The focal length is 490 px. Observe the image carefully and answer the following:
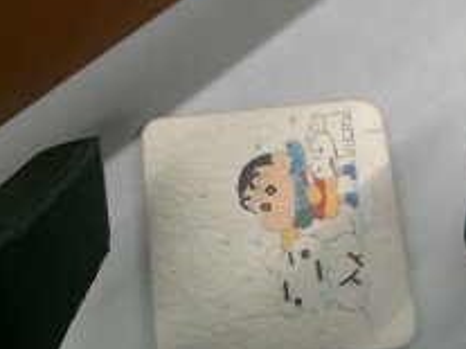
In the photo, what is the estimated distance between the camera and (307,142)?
114mm

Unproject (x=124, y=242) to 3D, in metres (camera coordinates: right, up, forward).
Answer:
(-0.025, -0.016, 0.116)

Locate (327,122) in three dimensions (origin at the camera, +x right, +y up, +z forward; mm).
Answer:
(23, 12, 115)

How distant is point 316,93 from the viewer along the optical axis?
0.122m

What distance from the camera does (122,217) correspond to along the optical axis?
0.385 feet

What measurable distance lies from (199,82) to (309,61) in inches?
1.12

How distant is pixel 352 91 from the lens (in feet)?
0.400

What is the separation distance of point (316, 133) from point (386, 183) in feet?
0.065

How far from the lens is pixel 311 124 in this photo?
0.378 ft

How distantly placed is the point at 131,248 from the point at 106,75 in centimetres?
4.3

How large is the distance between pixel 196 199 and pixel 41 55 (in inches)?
1.82

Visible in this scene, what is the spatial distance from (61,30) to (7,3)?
0.017m

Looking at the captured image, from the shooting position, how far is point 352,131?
11.5cm

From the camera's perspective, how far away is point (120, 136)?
120mm

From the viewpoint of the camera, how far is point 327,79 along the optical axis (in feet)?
0.401

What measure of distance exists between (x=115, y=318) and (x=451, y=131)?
9.2cm

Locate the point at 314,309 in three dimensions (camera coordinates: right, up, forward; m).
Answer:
(0.018, -0.030, 0.107)

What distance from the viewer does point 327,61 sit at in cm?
12.3
